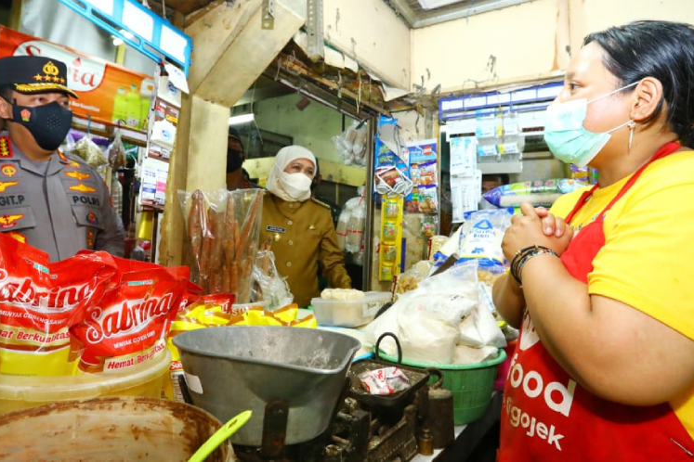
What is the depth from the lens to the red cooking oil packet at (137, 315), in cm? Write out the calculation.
Opposite edges: (78, 368), (188, 269)
Real size parallel to the image plane ~ 29.9 cm
Size in the image = sqrt((188 - 78)**2 + (368 - 269)**2) = 148 px
Focal length ~ 430 px
Depth = focal length * real size / size in the image = 430 * 29.9 / 148 = 86.9 cm
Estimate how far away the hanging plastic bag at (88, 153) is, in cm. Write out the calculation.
Opposite edges: (79, 139), (103, 165)
Real size parallel to the image plane ~ 20.2 cm
Size in the image = sqrt((103 - 79)**2 + (165 - 139)**2) = 35 px
Depth = focal length * real size / size in the image = 430 * 20.2 / 35 = 248.2 cm
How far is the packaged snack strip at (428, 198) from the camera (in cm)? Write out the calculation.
Opposite edges: (430, 186), (430, 213)
Real size parallel to the image plane ~ 24.1 cm
Size in the image = 213 - 186 = 27 px
Depth = focal length * real size / size in the image = 430 * 24.1 / 27 = 383.8 cm
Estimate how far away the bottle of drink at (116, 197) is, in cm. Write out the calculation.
Opposite edges: (116, 177), (118, 215)
Real size parallel to the image plane ~ 25.0 cm
Size in the image = sqrt((118 - 116)**2 + (215 - 177)**2) = 38 px
Depth = focal length * real size / size in the image = 430 * 25.0 / 38 = 282.9 cm
